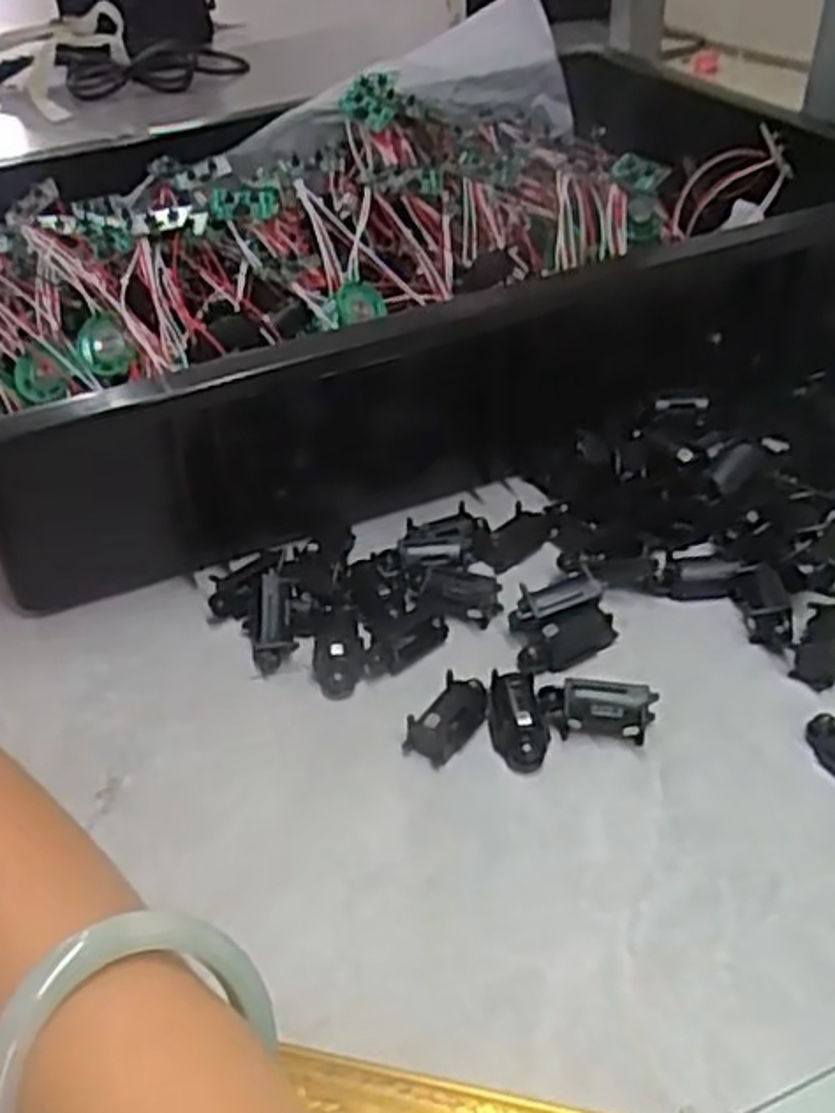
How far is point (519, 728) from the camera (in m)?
0.33
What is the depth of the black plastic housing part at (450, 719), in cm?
34.1
